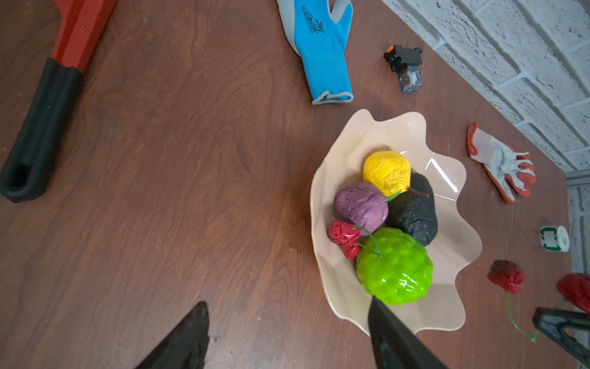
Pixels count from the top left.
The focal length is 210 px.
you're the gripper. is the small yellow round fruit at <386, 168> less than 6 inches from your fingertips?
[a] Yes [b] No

[b] No

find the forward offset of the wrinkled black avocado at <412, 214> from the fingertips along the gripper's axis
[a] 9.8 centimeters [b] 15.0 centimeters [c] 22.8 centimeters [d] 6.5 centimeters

[b] 15.0 centimeters

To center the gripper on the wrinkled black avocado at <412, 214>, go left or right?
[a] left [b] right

[b] right

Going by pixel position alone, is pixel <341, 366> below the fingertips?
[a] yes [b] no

[a] yes

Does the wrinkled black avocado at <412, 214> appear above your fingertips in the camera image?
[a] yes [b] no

[a] yes

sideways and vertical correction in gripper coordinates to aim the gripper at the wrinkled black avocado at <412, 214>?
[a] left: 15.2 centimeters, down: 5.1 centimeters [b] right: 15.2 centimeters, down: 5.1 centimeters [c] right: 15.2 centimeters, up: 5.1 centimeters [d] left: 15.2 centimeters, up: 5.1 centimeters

[b] right: 15.2 centimeters, down: 5.1 centimeters

